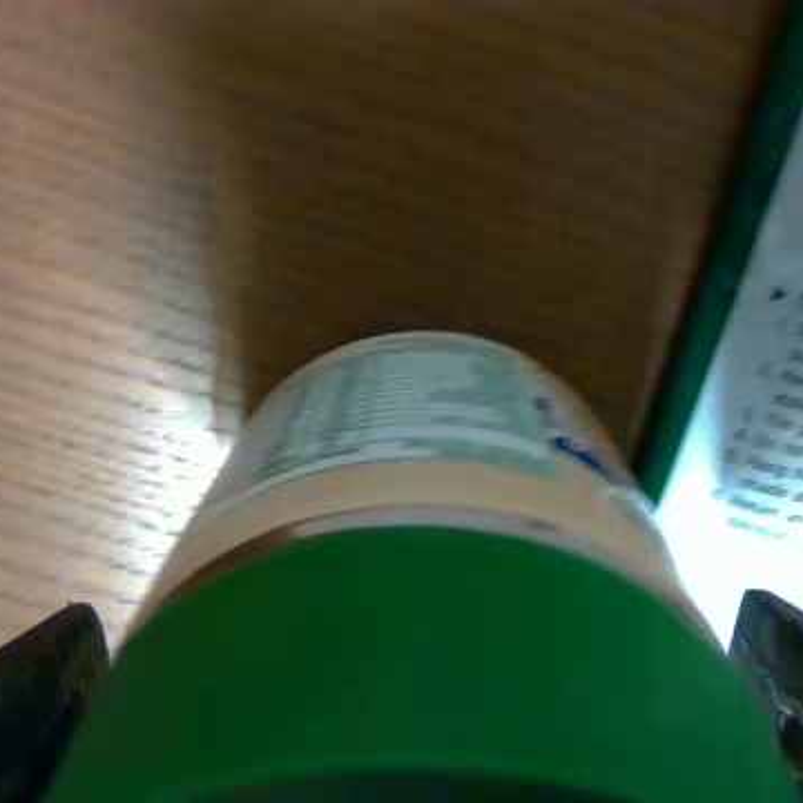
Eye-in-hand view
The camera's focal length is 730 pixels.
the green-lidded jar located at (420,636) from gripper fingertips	0.046 m
